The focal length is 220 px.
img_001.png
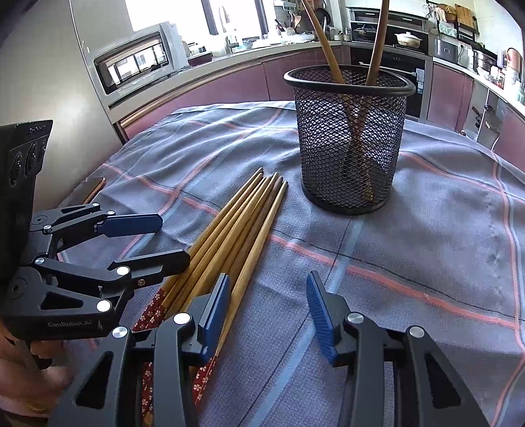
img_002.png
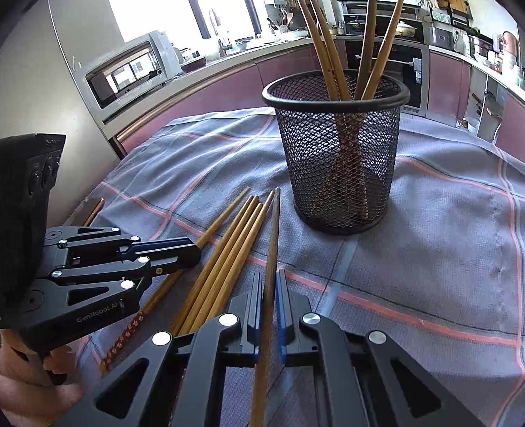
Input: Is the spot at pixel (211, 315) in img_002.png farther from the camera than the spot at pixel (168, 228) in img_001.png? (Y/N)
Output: N
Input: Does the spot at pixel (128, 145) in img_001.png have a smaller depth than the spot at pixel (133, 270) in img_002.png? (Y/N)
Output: N
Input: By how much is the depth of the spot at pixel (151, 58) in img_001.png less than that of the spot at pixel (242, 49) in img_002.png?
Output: 0.702 m
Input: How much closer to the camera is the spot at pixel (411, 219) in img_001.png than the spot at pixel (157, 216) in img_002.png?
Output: 0.077 m
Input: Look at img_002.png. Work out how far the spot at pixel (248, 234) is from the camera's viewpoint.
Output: About 0.165 m
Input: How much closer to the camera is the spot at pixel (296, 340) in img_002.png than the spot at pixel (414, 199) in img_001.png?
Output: 0.079 m
